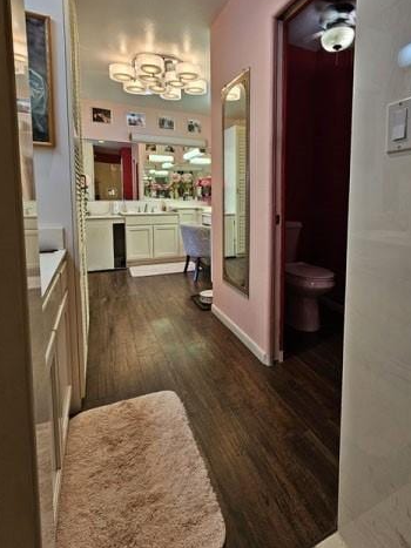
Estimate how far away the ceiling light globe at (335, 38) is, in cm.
235.5
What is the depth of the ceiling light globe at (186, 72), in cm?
327.3
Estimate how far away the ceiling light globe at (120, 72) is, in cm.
336.9
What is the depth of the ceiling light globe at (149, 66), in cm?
313.7
